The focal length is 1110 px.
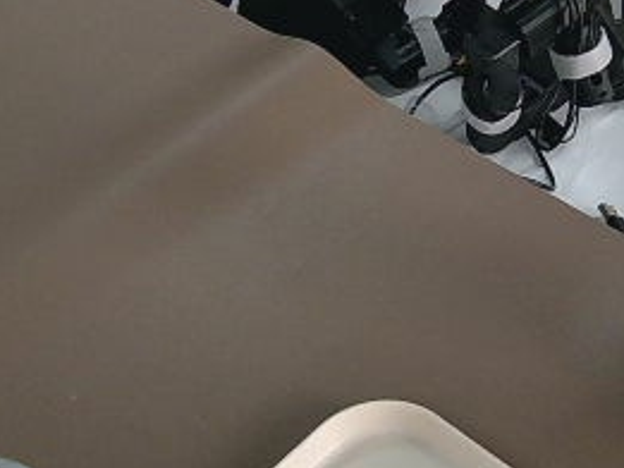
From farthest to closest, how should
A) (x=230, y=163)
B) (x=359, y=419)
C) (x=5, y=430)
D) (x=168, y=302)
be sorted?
(x=230, y=163)
(x=168, y=302)
(x=5, y=430)
(x=359, y=419)

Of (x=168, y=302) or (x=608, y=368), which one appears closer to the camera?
(x=608, y=368)

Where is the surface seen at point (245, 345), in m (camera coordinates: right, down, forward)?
(-0.029, 0.050, 0.513)

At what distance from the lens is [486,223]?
1.765 feet

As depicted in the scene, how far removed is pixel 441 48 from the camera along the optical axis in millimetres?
780

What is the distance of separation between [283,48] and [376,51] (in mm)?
129

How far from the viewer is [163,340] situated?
0.53 m

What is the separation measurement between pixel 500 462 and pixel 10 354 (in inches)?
9.26

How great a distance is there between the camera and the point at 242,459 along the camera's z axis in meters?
0.47

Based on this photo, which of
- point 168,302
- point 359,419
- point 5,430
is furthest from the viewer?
point 168,302

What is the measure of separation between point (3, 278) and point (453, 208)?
0.22 meters

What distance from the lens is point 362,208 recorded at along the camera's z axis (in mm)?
561

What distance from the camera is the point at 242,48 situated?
0.67 m

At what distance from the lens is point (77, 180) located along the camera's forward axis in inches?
24.26

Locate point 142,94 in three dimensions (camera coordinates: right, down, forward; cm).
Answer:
(-9.7, -8.2, 66.2)

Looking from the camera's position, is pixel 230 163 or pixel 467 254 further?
pixel 230 163

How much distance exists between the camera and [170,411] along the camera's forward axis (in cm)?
49.5

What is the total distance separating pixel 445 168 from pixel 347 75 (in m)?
0.10

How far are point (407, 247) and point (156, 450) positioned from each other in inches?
5.86

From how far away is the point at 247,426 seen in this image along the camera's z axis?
0.48 metres

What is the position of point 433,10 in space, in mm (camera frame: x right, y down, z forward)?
(90, -167, 817)

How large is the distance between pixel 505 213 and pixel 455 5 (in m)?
0.28

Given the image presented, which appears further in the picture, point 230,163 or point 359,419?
point 230,163
